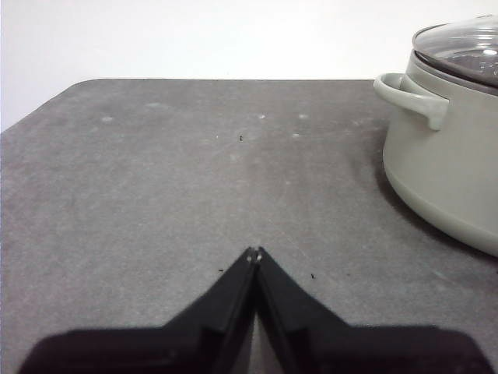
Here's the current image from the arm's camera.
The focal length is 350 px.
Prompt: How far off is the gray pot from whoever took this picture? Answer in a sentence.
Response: I'd say 272 millimeters.

